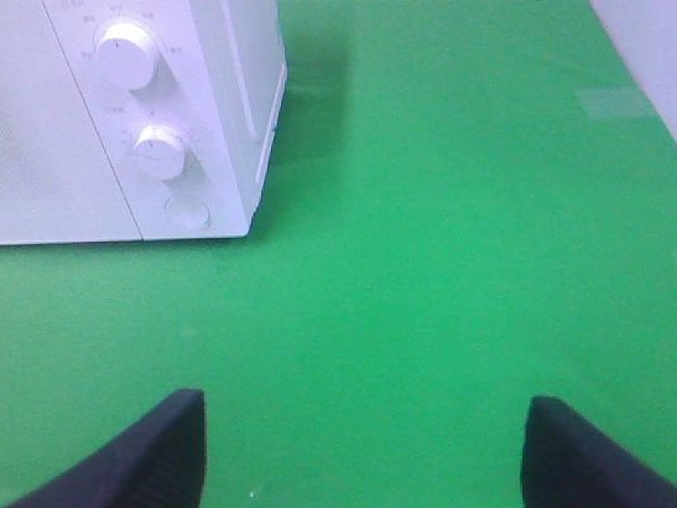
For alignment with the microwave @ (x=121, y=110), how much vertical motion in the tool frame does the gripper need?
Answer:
Up: 0.023 metres.
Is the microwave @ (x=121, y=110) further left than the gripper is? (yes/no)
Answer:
Yes.
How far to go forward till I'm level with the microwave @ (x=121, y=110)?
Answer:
Approximately 0.354 metres.
